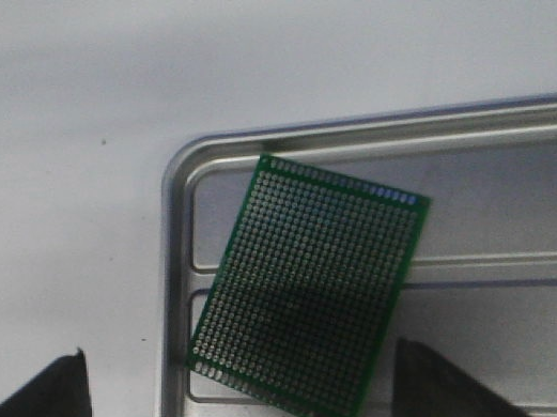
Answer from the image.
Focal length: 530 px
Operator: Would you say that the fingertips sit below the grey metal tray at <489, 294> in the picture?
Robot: yes
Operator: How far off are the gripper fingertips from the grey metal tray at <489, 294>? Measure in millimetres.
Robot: 93
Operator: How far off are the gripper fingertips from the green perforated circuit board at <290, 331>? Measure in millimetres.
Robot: 63
